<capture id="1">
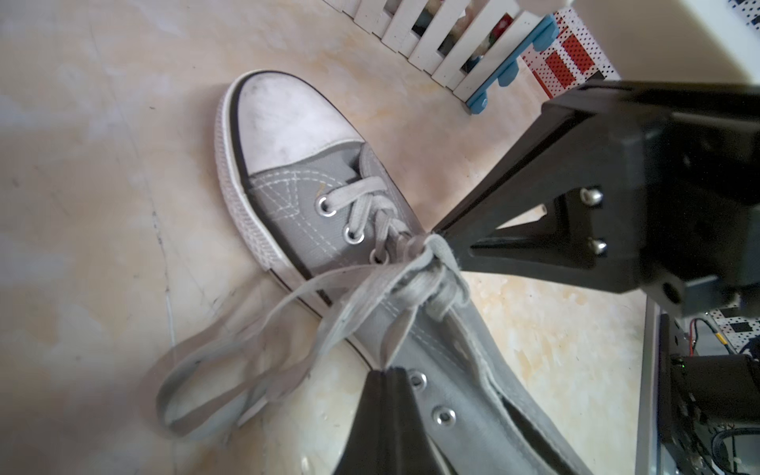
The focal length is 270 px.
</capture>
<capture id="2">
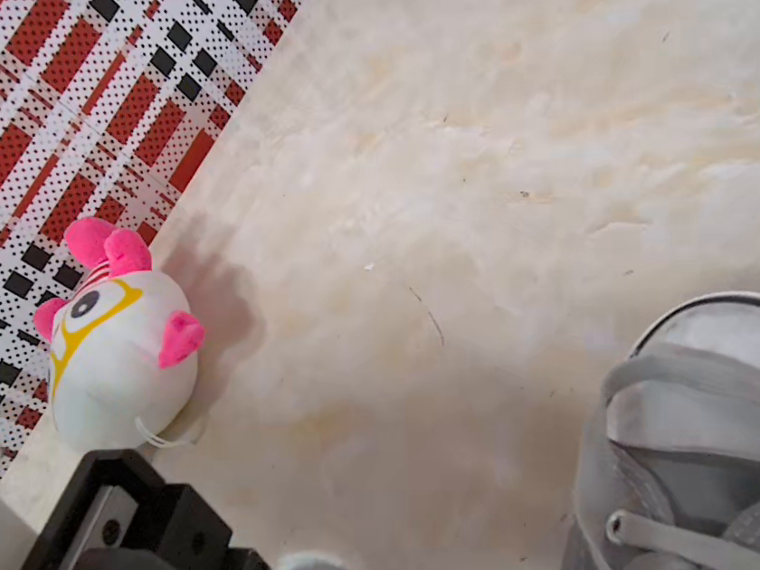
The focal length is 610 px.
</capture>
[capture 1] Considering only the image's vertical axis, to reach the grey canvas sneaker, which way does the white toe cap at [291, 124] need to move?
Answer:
Down
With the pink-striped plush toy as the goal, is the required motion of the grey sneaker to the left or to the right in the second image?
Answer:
Left
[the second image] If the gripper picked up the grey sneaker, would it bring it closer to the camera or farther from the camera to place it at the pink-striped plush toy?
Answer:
Farther
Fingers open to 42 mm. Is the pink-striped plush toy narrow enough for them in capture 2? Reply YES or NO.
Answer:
NO
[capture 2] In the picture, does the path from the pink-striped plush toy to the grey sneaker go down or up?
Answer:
Down
